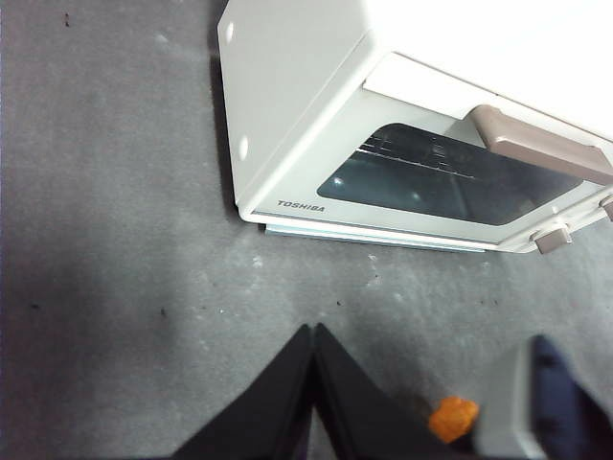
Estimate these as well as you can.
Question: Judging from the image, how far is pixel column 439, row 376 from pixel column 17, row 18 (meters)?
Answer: Approximately 0.465 meters.

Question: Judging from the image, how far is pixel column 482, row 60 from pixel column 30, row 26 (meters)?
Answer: Approximately 0.347 meters.

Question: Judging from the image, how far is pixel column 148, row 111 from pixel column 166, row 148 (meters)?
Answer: Approximately 0.038 meters.

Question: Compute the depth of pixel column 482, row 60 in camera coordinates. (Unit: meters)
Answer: Approximately 0.229 meters.

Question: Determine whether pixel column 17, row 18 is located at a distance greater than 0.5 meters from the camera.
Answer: No.

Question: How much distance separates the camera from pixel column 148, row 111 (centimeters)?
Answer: Approximately 37.0 centimeters.

